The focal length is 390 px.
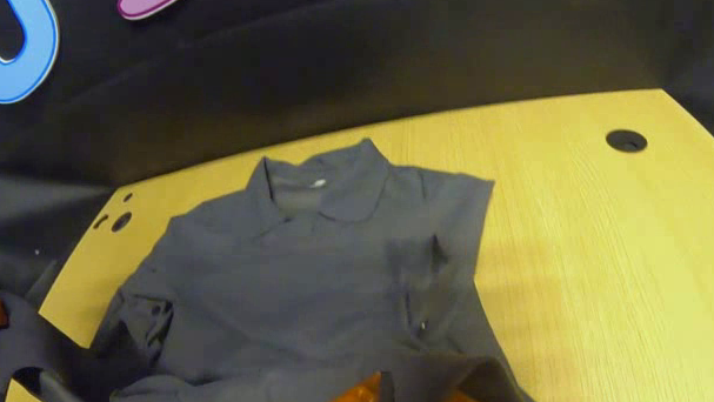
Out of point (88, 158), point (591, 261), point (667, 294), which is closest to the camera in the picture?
point (667, 294)

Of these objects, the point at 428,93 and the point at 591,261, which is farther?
the point at 428,93

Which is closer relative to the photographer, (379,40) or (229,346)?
(229,346)

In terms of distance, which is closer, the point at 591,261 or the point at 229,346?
the point at 591,261

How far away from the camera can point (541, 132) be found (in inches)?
17.45

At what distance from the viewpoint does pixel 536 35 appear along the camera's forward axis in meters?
0.392

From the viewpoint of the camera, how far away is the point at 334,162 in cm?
50.2

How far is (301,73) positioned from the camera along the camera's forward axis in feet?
1.554

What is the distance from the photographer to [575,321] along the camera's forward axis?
24.7 centimetres

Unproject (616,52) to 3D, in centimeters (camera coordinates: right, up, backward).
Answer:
(34.9, 24.1, -39.0)

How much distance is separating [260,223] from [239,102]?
210mm

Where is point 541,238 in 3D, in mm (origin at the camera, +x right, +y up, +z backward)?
(173, -39, -323)

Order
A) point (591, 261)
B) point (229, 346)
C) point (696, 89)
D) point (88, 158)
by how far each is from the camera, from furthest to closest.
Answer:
point (88, 158) > point (696, 89) > point (229, 346) > point (591, 261)

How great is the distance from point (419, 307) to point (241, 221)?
0.976ft

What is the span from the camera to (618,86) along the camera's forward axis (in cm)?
44.6

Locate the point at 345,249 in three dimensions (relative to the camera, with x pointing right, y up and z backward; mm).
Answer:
(-13, -57, -387)

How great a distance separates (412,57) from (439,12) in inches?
3.19

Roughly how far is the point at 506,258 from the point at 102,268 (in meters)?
0.636

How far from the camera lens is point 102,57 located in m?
0.414

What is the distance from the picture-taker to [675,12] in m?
0.300

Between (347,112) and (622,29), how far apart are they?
417 mm

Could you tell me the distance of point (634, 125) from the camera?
39.4 cm

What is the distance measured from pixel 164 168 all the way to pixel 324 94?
38.7cm
